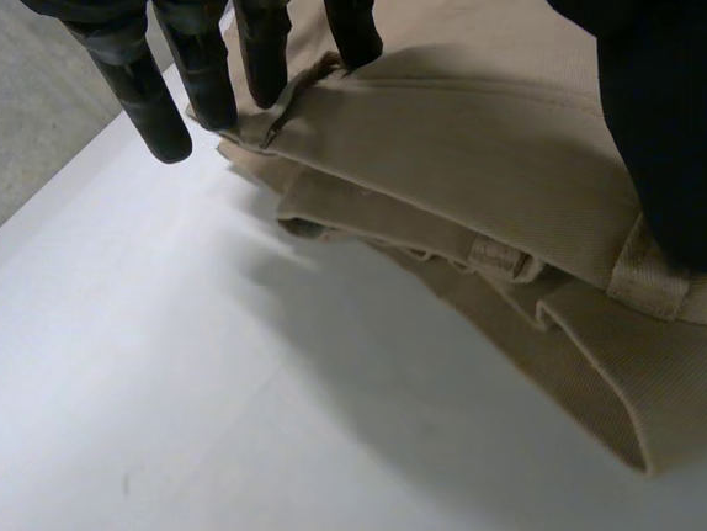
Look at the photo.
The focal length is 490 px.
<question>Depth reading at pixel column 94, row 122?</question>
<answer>around 23.0 inches</answer>
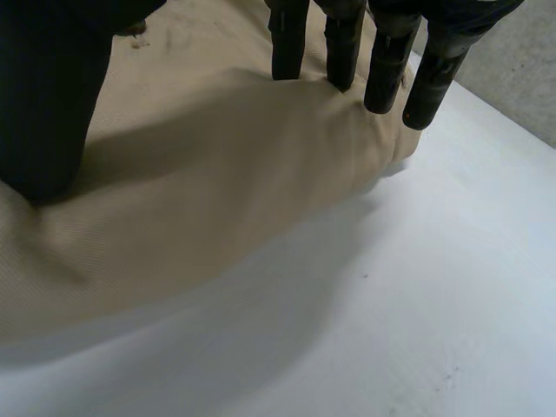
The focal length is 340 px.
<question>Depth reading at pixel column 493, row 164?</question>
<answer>around 17.3 inches</answer>
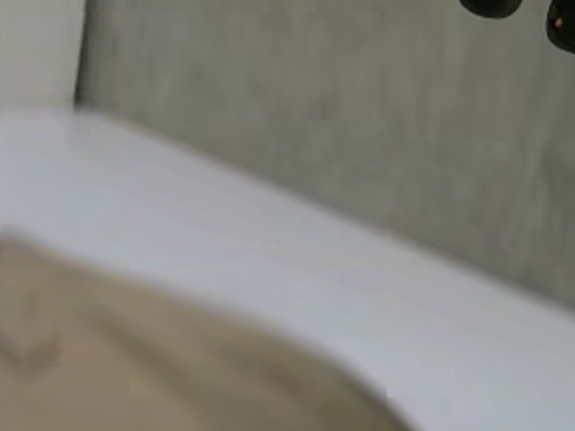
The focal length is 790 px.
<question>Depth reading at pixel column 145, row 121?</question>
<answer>around 33.2 inches</answer>
